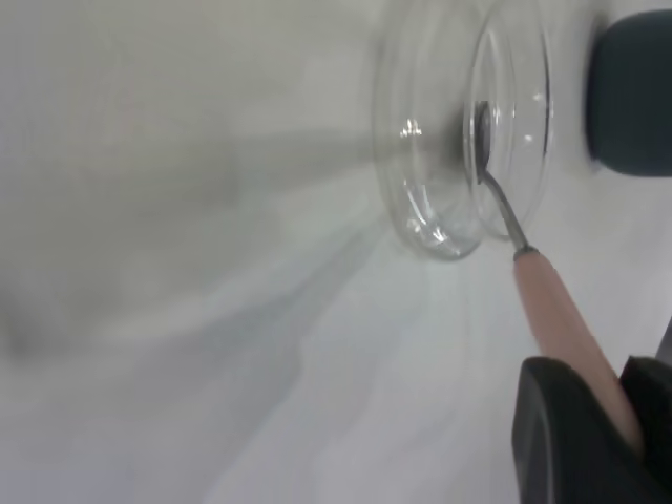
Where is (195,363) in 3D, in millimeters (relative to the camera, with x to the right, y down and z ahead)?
(-31, 22, 134)

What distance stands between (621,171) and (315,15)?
27.0cm

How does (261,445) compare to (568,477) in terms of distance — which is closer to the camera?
(568,477)

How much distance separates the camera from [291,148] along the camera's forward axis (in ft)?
0.50

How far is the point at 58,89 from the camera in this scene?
4.01 inches

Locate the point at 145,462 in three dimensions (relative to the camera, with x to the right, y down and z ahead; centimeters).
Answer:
(-3.8, 4.0, 12.6)

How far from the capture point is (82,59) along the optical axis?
0.10m

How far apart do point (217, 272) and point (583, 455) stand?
0.08 m

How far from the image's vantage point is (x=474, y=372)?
26.8 cm

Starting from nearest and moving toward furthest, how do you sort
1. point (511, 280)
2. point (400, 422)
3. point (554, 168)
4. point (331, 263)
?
point (331, 263) → point (400, 422) → point (511, 280) → point (554, 168)

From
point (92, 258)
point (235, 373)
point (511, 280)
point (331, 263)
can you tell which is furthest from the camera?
point (511, 280)

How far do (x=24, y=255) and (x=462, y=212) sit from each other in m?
0.17

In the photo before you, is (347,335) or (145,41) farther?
(347,335)

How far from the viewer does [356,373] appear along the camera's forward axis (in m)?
0.19

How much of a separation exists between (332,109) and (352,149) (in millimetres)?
14

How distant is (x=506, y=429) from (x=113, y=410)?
23.5cm

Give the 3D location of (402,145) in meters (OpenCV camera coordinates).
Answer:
(0.018, -0.035, 0.196)

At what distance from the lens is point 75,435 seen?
0.367ft

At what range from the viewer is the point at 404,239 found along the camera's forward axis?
0.20m

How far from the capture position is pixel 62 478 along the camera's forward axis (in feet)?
0.36

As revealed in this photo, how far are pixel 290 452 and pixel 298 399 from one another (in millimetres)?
13

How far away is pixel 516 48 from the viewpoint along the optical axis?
26.6 cm

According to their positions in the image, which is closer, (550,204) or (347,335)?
(347,335)
